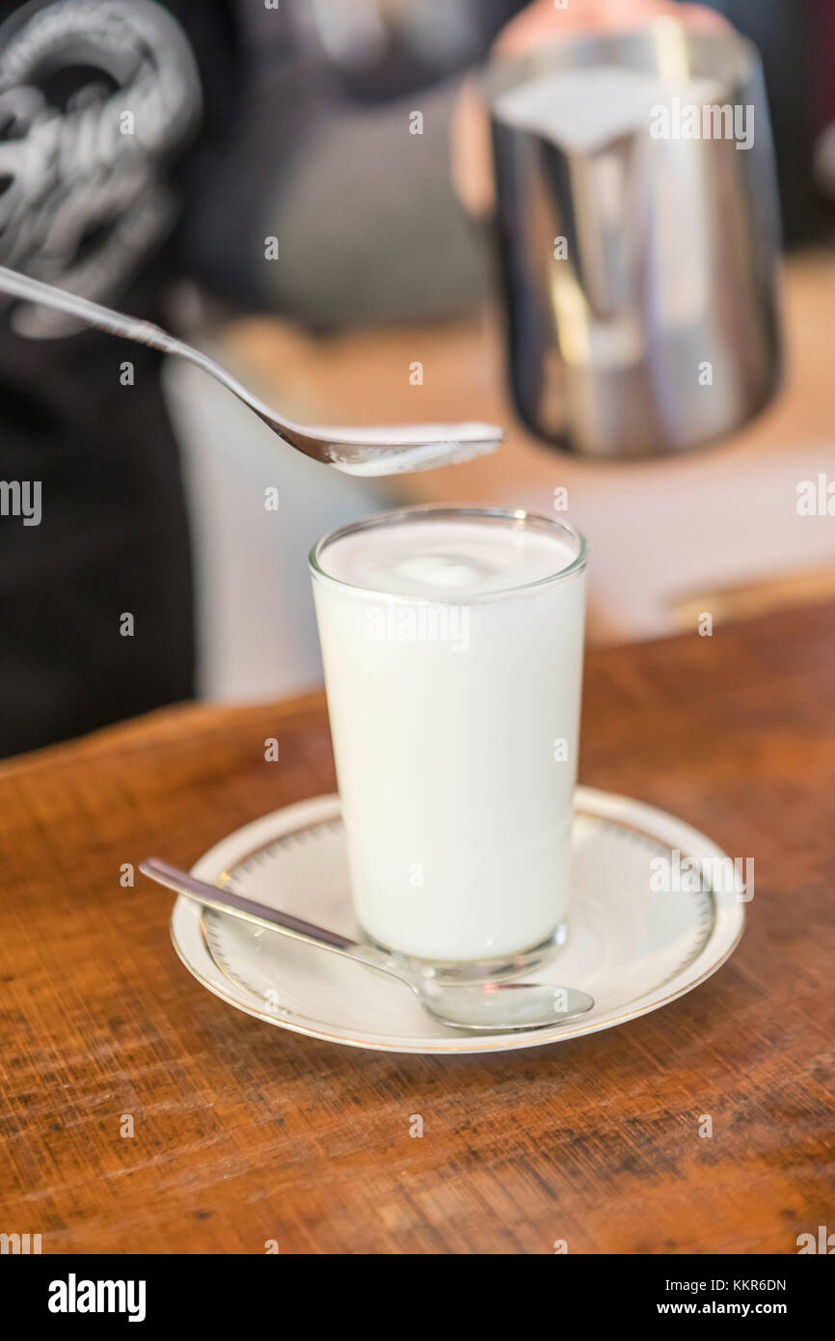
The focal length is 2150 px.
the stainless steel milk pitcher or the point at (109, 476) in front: stainless steel milk pitcher
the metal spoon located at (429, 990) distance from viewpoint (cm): 50.3
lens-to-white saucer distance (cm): 50.5
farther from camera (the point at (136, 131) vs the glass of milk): point at (136, 131)
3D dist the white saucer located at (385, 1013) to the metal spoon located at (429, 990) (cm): 1.2
